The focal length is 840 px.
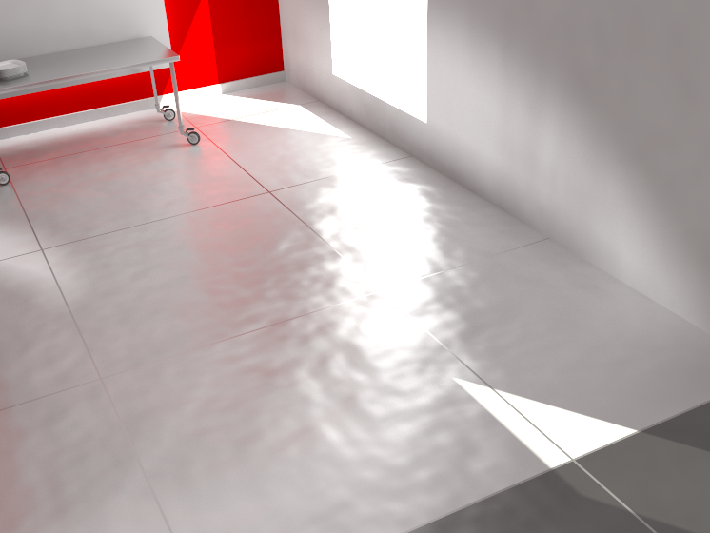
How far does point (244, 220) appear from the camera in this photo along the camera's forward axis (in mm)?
5271

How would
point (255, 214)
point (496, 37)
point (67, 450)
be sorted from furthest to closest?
point (255, 214)
point (496, 37)
point (67, 450)

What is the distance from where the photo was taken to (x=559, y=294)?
436 centimetres

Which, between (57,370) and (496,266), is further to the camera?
(496,266)

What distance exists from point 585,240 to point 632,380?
1.10 m

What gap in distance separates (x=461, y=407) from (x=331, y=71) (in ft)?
13.0

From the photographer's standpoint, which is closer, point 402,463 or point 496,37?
point 402,463

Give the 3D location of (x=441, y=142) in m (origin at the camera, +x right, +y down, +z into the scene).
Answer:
(0.57, -0.82, 5.67)

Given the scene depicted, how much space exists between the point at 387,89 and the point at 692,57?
301 centimetres

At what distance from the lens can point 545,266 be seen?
461cm

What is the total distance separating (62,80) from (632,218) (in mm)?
3868

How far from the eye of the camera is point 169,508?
10.3ft

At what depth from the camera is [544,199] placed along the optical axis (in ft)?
15.9

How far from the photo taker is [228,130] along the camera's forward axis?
669 centimetres

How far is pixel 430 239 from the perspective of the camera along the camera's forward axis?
4.94m

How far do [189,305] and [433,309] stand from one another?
4.18 feet

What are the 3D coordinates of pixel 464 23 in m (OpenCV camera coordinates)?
(0.65, -1.43, 5.08)

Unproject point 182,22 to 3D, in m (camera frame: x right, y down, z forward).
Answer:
(-1.45, -2.04, 7.10)

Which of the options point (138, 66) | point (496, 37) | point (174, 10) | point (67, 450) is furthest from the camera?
point (174, 10)

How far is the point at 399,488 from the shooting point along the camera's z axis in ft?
10.5

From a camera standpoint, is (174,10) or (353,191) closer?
(353,191)

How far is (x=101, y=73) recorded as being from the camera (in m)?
5.90

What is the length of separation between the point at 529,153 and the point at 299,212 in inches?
57.2
